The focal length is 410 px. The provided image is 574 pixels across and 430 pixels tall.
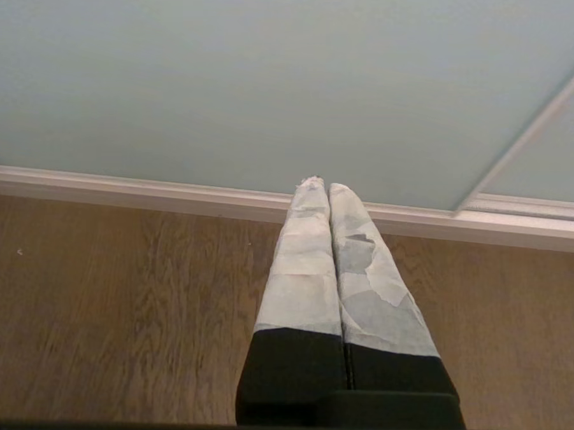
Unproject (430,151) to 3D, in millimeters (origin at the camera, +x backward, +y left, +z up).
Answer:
(-570, -199, 89)

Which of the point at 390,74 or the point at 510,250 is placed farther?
the point at 510,250

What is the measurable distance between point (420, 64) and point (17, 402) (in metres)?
0.730

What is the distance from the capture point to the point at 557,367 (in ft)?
2.220

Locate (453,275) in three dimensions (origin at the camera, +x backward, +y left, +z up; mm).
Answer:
(-737, -300, -109)

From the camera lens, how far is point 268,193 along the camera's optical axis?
71.1 cm

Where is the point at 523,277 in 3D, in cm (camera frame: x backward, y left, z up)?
(-74.3, -43.0, -11.3)

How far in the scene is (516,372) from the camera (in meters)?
0.670

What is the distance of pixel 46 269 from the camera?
704 millimetres

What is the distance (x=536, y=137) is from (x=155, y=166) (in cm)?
55.4

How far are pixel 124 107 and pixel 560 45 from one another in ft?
1.655

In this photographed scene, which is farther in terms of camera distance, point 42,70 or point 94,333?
point 94,333

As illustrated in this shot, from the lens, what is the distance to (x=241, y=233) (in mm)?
749

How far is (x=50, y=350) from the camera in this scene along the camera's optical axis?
0.647 m

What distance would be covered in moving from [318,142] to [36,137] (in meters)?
0.425

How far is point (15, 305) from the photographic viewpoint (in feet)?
2.217

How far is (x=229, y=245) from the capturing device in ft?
2.424

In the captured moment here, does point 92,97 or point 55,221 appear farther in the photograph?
point 55,221

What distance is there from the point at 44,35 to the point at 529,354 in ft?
2.727

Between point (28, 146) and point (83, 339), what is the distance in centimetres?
31.9

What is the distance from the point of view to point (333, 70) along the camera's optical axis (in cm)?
45.7
